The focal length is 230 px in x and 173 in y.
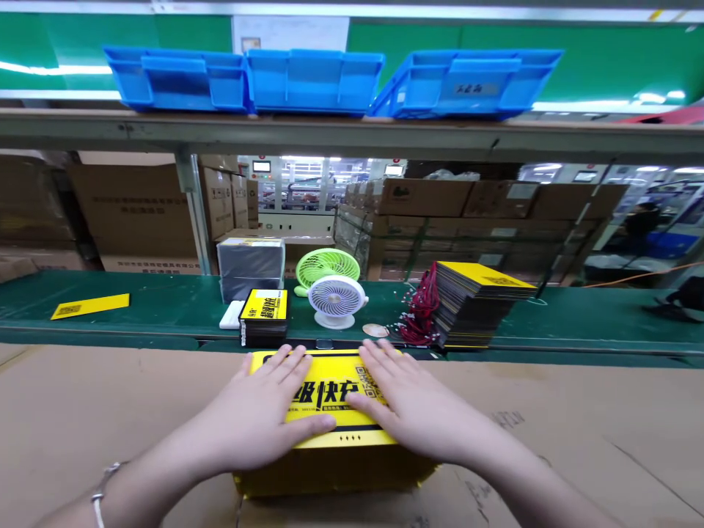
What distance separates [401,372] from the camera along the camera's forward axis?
12.32 inches

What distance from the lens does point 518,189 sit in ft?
3.61

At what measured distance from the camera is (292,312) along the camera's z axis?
2.418ft

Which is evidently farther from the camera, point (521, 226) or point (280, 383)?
point (521, 226)

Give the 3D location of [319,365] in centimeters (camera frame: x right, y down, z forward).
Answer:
(-4.7, 18.4, 31.7)

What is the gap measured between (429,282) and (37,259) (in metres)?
1.66

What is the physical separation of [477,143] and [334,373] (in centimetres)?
67.3

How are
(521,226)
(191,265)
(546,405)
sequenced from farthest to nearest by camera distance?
1. (521,226)
2. (191,265)
3. (546,405)

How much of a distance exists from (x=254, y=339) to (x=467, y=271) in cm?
55.4

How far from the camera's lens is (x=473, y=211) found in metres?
1.11

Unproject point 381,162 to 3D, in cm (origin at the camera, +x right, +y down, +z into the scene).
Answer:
(39.9, -203.8, 368.4)

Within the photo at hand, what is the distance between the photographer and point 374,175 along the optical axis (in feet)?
11.99

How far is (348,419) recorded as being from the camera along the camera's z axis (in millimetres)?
258

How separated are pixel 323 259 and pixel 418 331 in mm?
394

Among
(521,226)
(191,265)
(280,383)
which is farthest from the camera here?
(521,226)

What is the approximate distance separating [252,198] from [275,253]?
4.346 feet

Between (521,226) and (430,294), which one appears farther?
(521,226)

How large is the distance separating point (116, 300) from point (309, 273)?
2.264 ft

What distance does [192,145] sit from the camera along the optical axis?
2.088 feet

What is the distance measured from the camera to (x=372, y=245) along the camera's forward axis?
1105 mm

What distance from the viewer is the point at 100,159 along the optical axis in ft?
2.36

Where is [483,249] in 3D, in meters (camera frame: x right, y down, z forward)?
(0.586, -0.089, 1.266)
